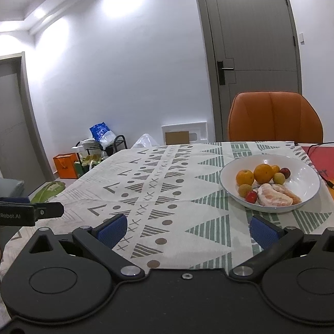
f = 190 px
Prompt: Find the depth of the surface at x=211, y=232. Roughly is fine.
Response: Looks like 288 millimetres.

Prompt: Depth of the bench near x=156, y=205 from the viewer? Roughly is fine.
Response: The bench near x=156, y=205 sits about 389 millimetres away.

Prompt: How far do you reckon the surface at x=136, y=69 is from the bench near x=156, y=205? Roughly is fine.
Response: It comes to 1789 millimetres.

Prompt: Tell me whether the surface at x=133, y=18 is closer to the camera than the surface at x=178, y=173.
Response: no

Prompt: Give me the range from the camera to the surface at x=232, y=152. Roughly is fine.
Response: 541 millimetres from the camera.

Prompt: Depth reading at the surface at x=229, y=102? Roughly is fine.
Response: About 1667 millimetres.

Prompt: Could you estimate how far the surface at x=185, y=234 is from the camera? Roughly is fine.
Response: About 298 millimetres.

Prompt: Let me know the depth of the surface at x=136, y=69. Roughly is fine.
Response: Somewhere near 1786 millimetres.

